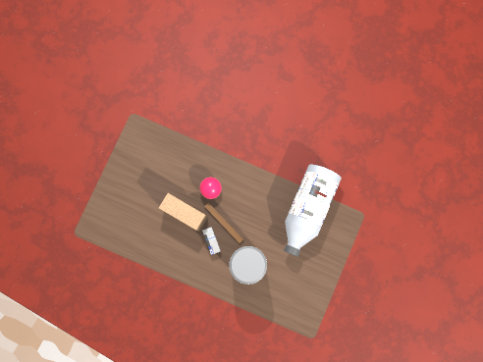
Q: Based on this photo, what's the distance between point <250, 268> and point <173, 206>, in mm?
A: Roughly 193 millimeters.
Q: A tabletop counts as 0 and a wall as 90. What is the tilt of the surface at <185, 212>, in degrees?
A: Roughly 0 degrees.
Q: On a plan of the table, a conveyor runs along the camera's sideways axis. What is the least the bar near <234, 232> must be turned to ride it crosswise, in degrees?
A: Roughly 40 degrees.
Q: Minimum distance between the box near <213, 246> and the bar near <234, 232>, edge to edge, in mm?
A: Roughly 18 millimeters.
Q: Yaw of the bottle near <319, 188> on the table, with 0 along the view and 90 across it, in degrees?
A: Roughly 26 degrees.
